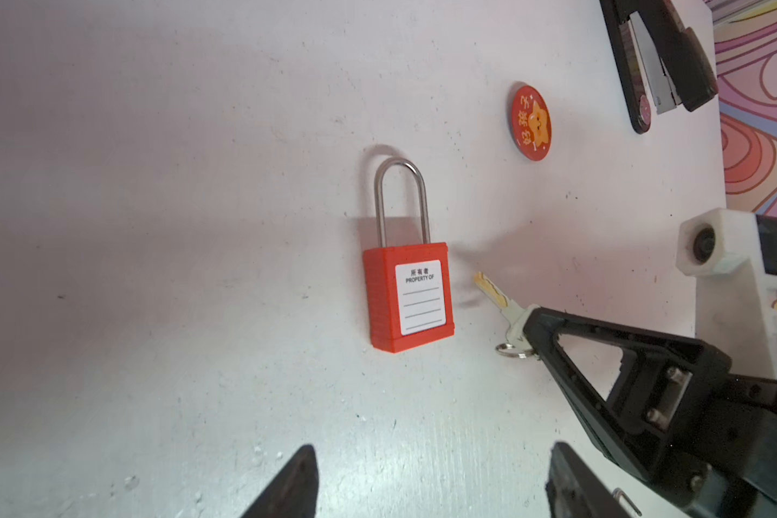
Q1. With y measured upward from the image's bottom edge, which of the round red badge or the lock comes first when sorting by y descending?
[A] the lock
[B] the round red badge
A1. [B] the round red badge

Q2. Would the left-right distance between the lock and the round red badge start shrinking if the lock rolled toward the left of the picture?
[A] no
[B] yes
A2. [A] no

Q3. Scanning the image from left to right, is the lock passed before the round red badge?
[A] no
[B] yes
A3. [B] yes

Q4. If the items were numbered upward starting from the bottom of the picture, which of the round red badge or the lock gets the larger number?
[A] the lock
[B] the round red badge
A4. [B] the round red badge

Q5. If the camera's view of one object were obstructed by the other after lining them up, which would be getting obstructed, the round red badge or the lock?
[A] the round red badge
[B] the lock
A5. [A] the round red badge

